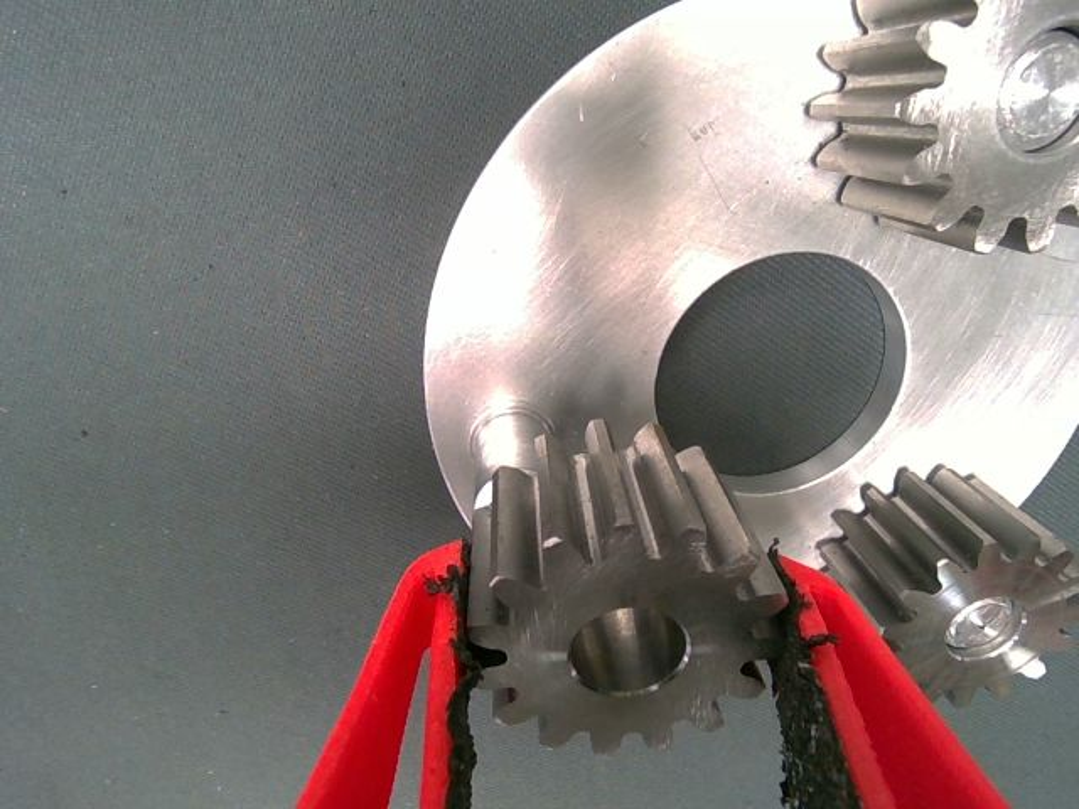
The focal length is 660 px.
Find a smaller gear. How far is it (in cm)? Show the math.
Pixel: (965, 582)
Edge pixels: (894, 492), (1040, 675)
Span in the image = sqrt((1040 - 894)^2 + (675 - 492)^2) = 234 px
Physical span ≈ 4.3 cm
Depth = focal length * physical span / span in the image = 660 * 4.3 / 234 = 12.1 cm
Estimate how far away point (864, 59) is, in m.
0.10
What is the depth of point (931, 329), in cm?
12.4
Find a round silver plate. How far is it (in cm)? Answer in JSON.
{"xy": [661, 172], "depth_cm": 10.7}
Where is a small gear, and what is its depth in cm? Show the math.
Pixel: (624, 590)
Edge pixels: (471, 579), (784, 596)
Span in the image = sqrt((784 - 471)^2 + (596 - 579)^2) = 313 px
Physical span ≈ 3.9 cm
Depth = focal length * physical span / span in the image = 660 * 3.9 / 313 = 8.2 cm
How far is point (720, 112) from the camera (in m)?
0.10
